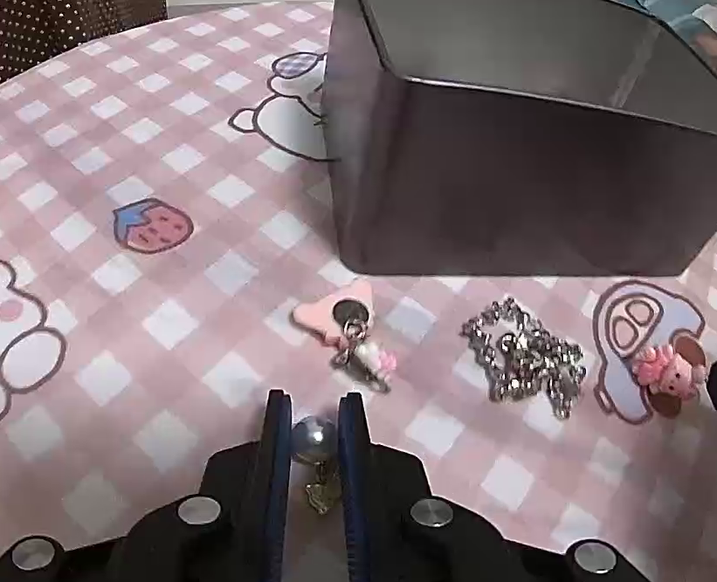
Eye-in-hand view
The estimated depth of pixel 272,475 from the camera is 9.0 cm.
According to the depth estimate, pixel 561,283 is 17.5 cm from the camera.
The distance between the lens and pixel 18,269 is 14.1 cm.
